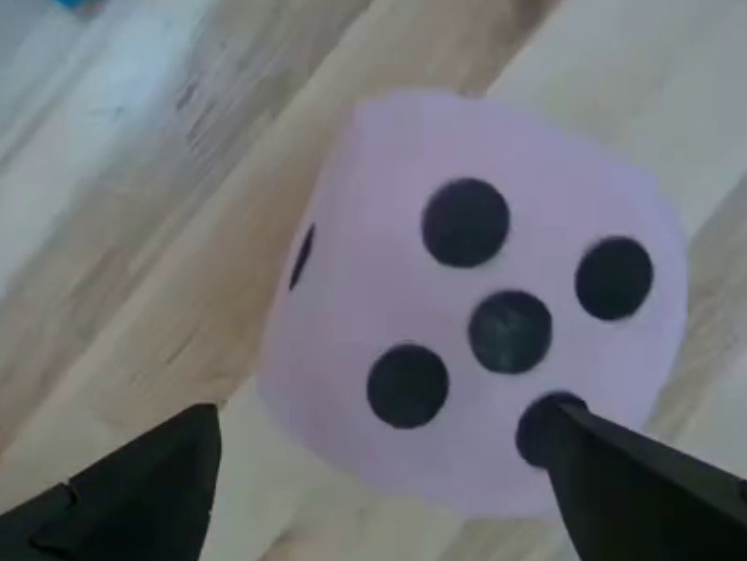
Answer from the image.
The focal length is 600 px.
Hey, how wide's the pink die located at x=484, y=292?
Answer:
8.2 centimeters
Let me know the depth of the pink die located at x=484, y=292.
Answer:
11.5 centimeters
